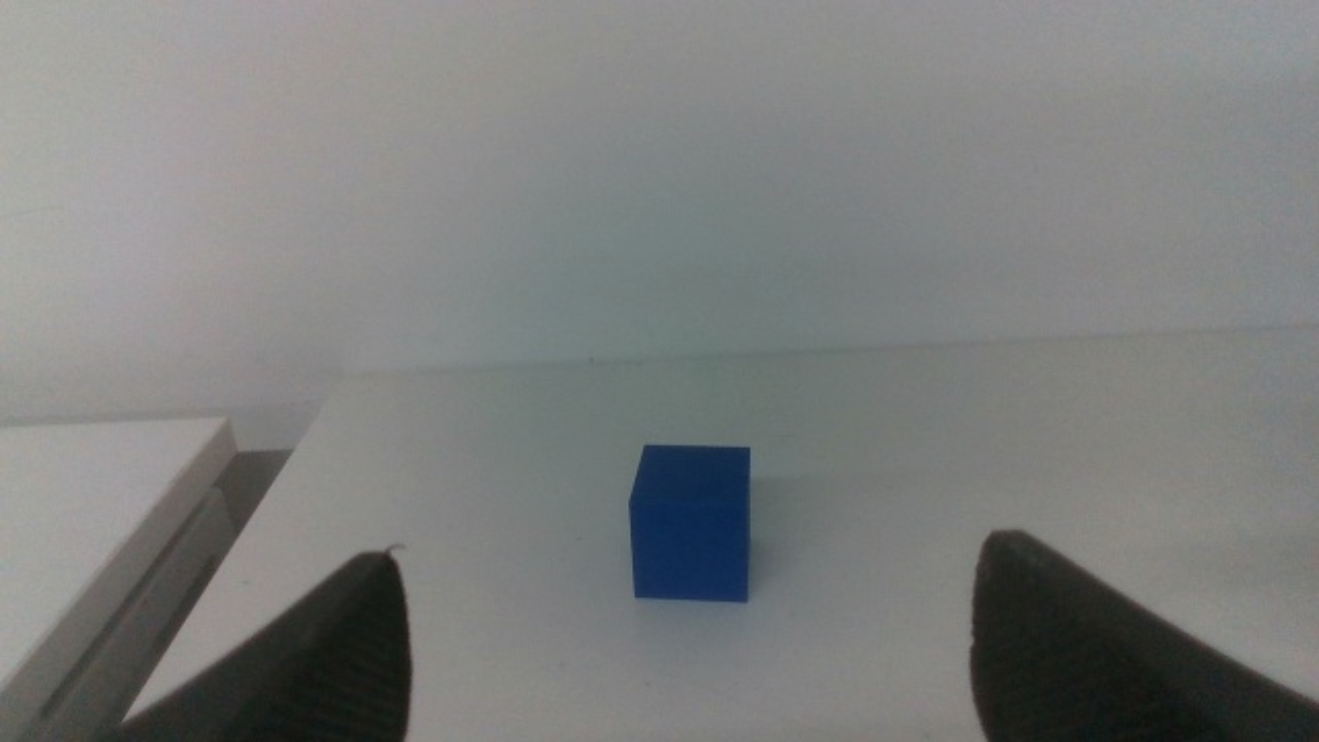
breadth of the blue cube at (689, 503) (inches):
2.0
